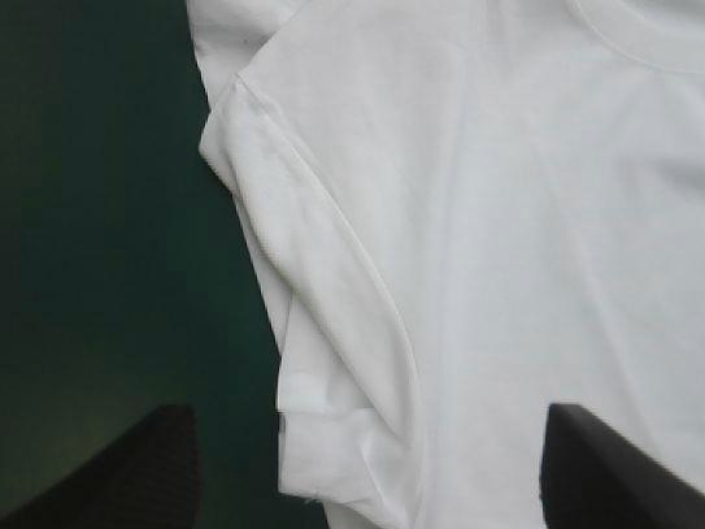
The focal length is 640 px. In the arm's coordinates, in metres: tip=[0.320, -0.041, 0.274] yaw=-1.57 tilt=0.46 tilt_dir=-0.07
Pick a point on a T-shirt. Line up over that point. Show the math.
T-shirt: pixel (542, 234)
Where the gripper would land: (360, 384)
Error right in the picture ≈ 0.094 m
Error up in the picture ≈ 0.071 m
Picture right, in the arm's axes = (cos(yaw), sin(yaw)) = (cos(-1.57), sin(-1.57)) = (0.001, -1.000)
Picture up, in the arm's axes = (-sin(yaw), cos(yaw)) = (1.000, 0.001)
Move = error right · picture right + error up · picture up = 0.094 · (0.001, -1.000) + 0.071 · (1.000, 0.001) = (0.071, -0.094) m
Goal = tip + move = (0.320, -0.041) + (0.071, -0.094) = (0.391, -0.135) m
Distance to move = √(0.071² + (-0.094)²) = 0.118 m
Lined up to begin with (within 0.02 m)? 0.118 ≥ 0.02, so no
